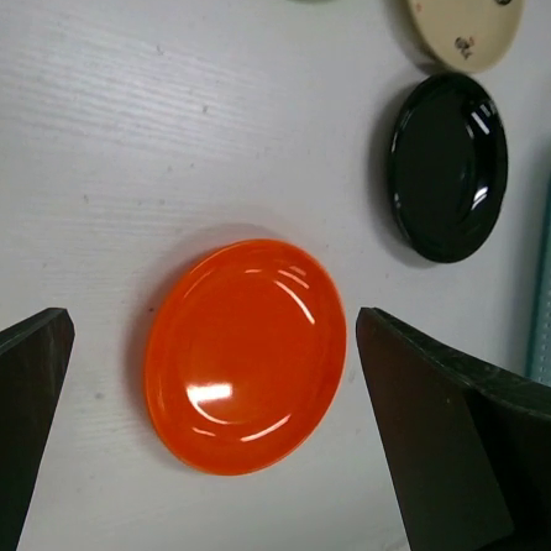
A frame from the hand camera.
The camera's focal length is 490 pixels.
<question>The orange plate at 245,356 is where the black plate at 447,150 has to end up. Which way does it move, left or right?</question>
<answer>left</answer>
<question>Relative position in the image: is the orange plate at 245,356 right or left of the beige plate at 465,4?</question>
<answer>left</answer>
<question>As seen in the frame, should the orange plate at 245,356 be carried up or down to reach the beige plate at 465,4?</question>
<answer>up</answer>
